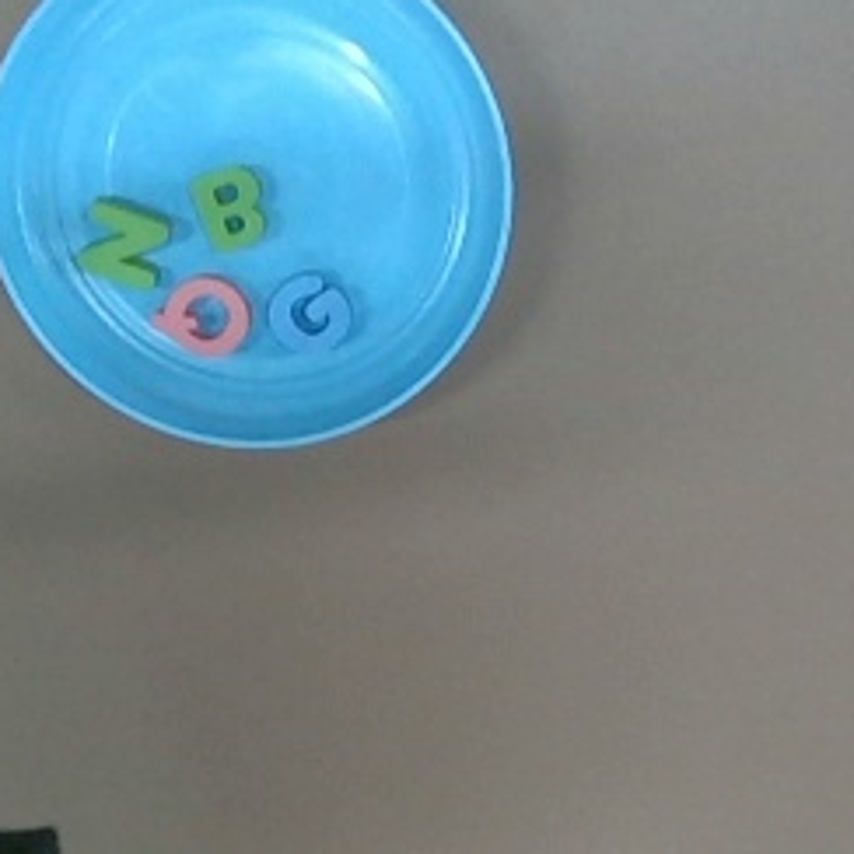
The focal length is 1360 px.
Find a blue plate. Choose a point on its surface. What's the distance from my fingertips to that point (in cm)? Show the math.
Where the fingertips would meet: at (465, 849), depth ≈ 16.4 cm
Blue plate: at (246, 173), depth ≈ 51.9 cm
Ahead = object depth - fingertip depth = 51.9 - 16.4 = 35.5 cm
Right of the fingertips ≈ -10.7 cm
Down from the fingertips ≈ -13.0 cm
Straight-line distance = sqrt(ahead^2 + right^2 + down^2) = sqrt(35.5^2 + (-10.7)^2 + (-13.0)^2) = 39.3 cm
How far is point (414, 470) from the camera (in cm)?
55.6
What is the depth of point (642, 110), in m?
0.52
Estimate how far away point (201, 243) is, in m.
0.53
